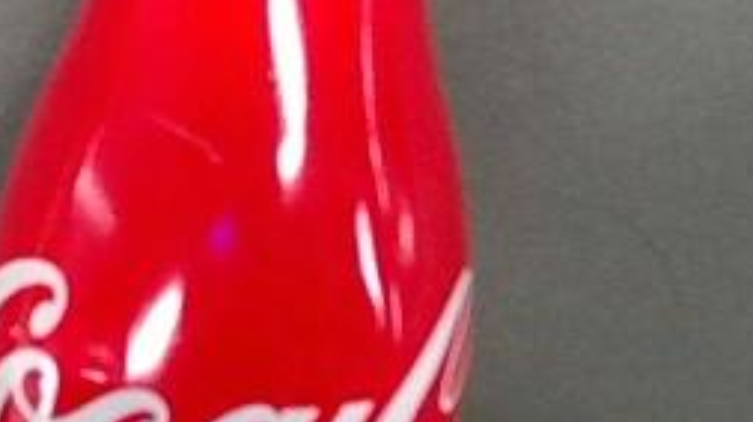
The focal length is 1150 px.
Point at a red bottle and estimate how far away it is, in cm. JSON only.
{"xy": [224, 153], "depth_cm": 10.3}
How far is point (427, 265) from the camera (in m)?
0.109
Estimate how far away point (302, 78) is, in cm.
10.4
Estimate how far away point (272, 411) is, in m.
0.103
